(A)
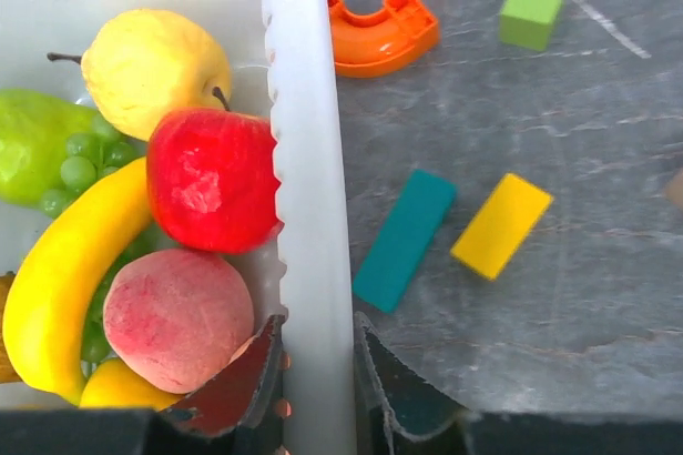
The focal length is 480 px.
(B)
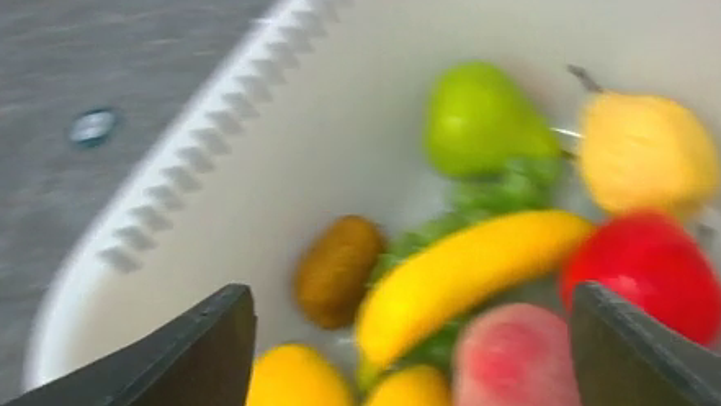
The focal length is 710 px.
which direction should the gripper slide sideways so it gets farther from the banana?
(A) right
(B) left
(B)
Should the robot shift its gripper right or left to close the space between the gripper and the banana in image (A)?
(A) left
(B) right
(A)
